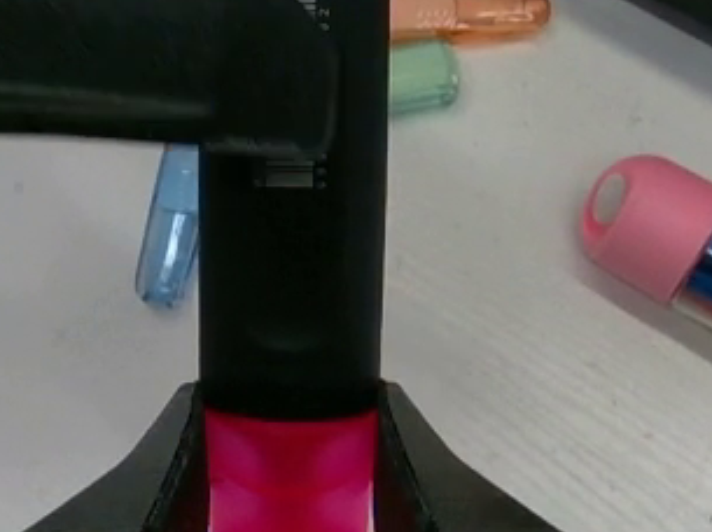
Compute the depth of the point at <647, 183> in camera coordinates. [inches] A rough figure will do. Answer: 12 inches or so.
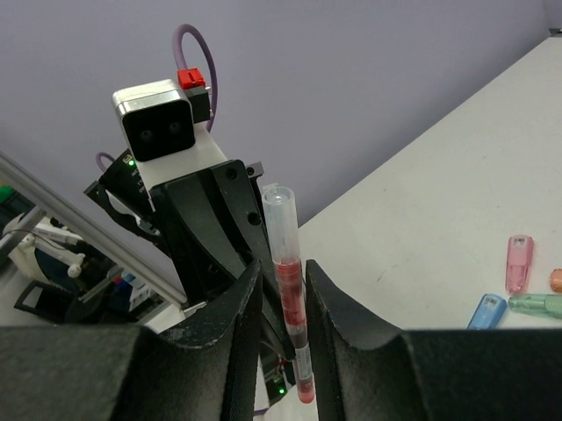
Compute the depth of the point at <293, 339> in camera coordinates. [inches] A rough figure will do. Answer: 6 inches or so.
